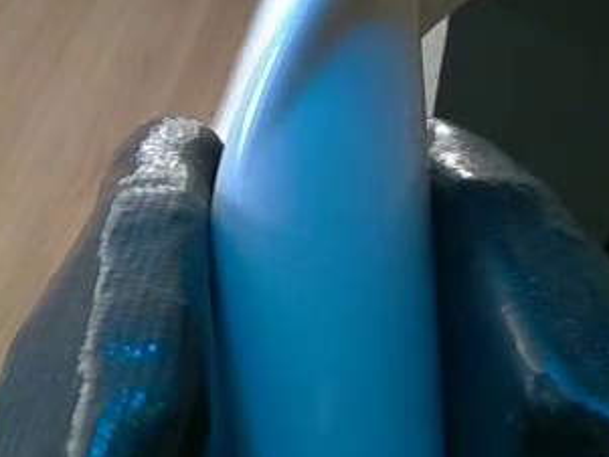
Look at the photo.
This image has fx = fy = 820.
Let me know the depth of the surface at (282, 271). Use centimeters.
7.0 centimeters
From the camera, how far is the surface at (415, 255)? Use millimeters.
72 millimeters
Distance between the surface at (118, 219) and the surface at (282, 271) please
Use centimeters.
1.4 centimeters
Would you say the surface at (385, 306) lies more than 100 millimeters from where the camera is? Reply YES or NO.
NO
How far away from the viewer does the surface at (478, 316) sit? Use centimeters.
6.6 centimeters
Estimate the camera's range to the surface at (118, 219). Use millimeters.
66 millimeters
